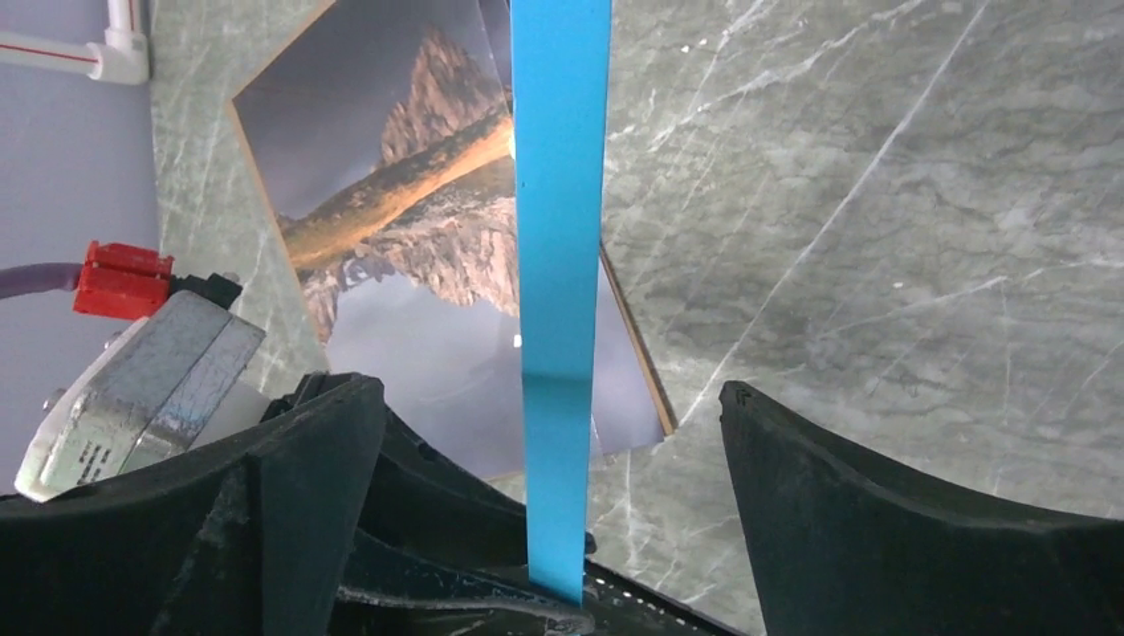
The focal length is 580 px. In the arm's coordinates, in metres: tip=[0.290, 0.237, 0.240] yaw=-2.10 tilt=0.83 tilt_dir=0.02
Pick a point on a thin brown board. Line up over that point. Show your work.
Thin brown board: at (640, 347)
Spot straight below the gripper: (572, 376)
Error right in the picture ≈ -0.071 m (measured parallel to the ground, though from here the point appears right of the landing spot)
Error up in the picture ≈ -0.046 m (measured parallel to the ground, though from here the point appears above the landing spot)
Picture right, in the arm's axes = (cos(yaw), sin(yaw)) = (cos(-2.10), sin(-2.10)) = (-0.505, -0.863)
Picture up, in the arm's axes = (-sin(yaw), cos(yaw)) = (0.863, -0.505)
Move = error right × picture right + error up × picture up = -0.071 × (-0.505, -0.863) + (-0.046) × (0.863, -0.505) = (-0.004, 0.085) m
New position = tip + move = (0.290, 0.237) + (-0.004, 0.085) = (0.286, 0.322) m
Distance to move = √((-0.004)² + 0.085²) = 0.085 m
Lined up before moving (within 0.02 m)? 0.085 ≥ 0.02, so no
